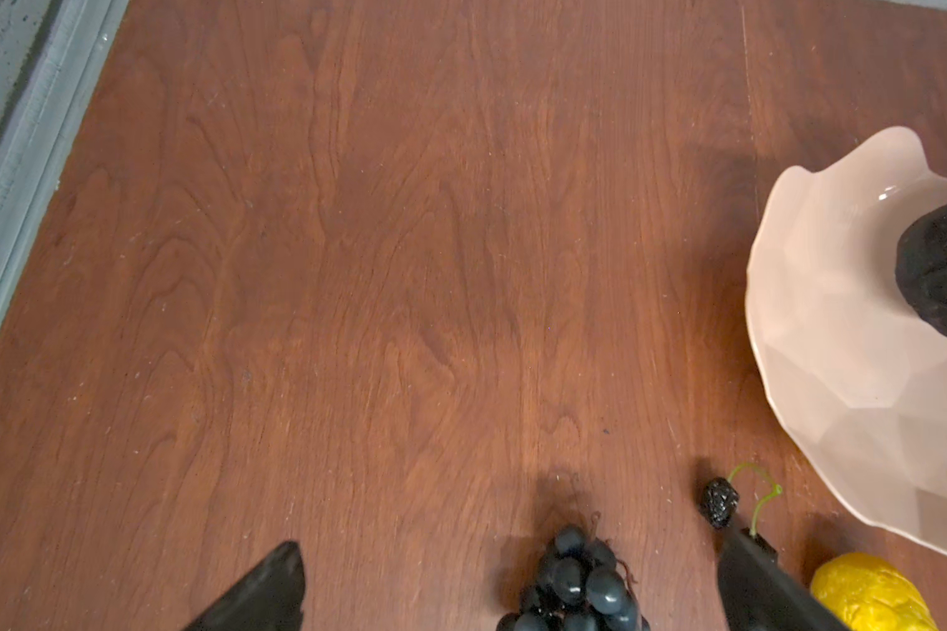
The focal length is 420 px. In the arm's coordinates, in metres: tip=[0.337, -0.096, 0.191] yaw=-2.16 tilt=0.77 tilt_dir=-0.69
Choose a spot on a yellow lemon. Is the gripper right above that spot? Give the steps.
Yellow lemon: at (858, 585)
Where the gripper would land: (484, 494)
Offset right in the picture ≈ 0.212 m
Offset up in the picture ≈ -0.047 m
Picture right, in the arm's axes = (cos(yaw), sin(yaw)) = (cos(-2.16), sin(-2.16)) = (-0.556, -0.831)
Picture up, in the arm's axes = (-sin(yaw), cos(yaw)) = (0.831, -0.556)
Move = offset right * picture right + offset up * picture up = 0.212 * (-0.556, -0.831) + (-0.047) * (0.831, -0.556) = (-0.157, -0.150) m
New position = tip + move = (0.337, -0.096) + (-0.157, -0.150) = (0.180, -0.246) m
Length of the move = sqrt((-0.157)^2 + (-0.150)^2) = 0.217 m
Lined up (within 0.02 m)? 0.217 >= 0.02, so no
